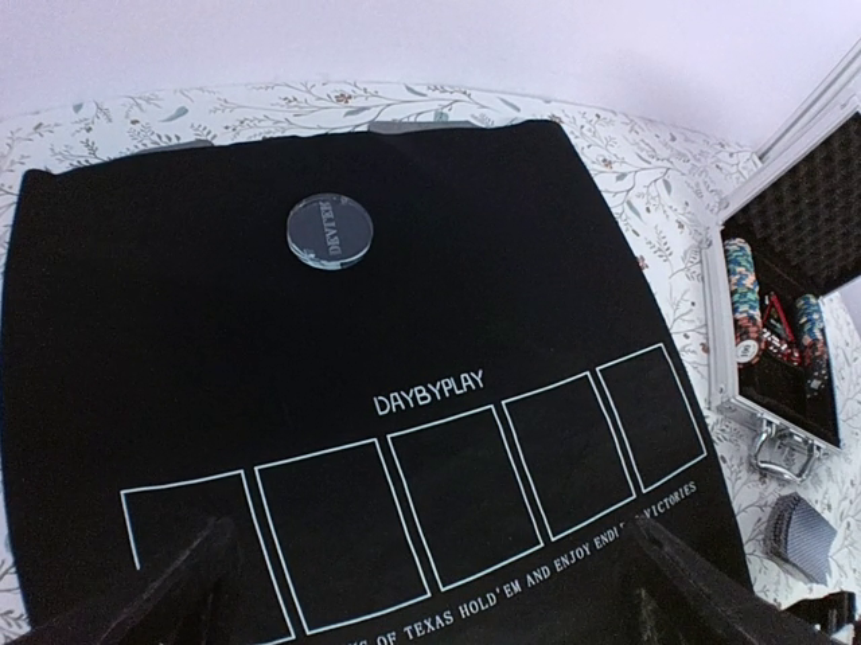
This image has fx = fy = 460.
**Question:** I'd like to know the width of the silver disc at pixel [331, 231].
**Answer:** 6 cm

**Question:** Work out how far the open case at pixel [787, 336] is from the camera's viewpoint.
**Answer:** 40 cm

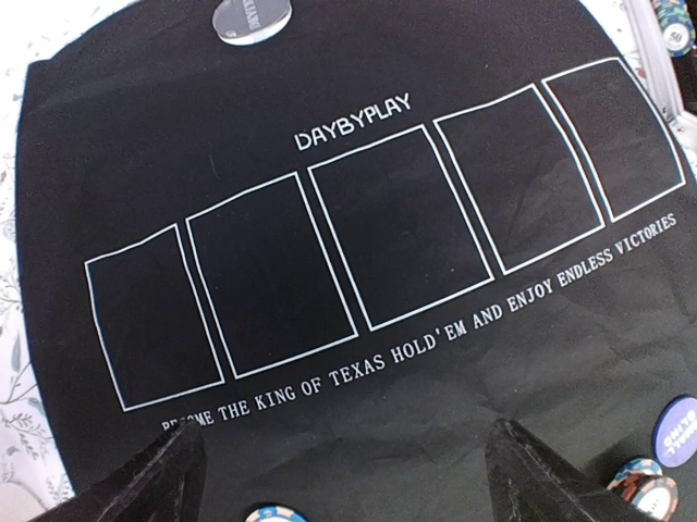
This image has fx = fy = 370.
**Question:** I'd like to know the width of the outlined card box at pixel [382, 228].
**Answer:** 7 cm

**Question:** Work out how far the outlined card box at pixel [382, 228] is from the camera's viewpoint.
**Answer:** 19 cm

